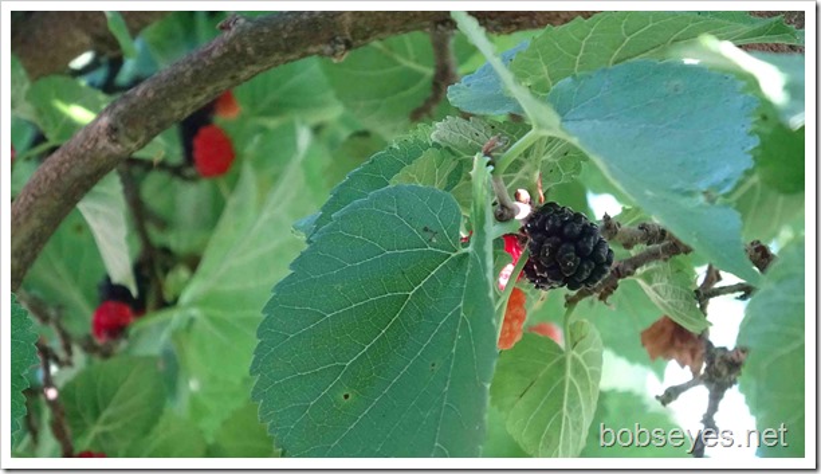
Q: Taking depth into account, what's the distance between the ripe black mulberry seen at (x=565, y=249) and the unripe red mulberry seen at (x=212, y=152)? Give it in inches.
A: 10.0 in
Q: Before I do anything, I need to know how wide the unripe red mulberry seen at (x=212, y=152) is. Give it in inches.
A: 0.5 in
Q: 5 in of clearance, enough for the leaf with hole seen at (x=380, y=333)?
A: yes
Q: How broad is the ripe black mulberry seen at (x=565, y=249)? Give it in inches.
A: 0.7 in
Q: If you stretched a string from the large green leaf seen at (x=239, y=282) straight to the leaf with hole seen at (x=380, y=333), how long would it be? Give it in inches.
A: 9.1 in
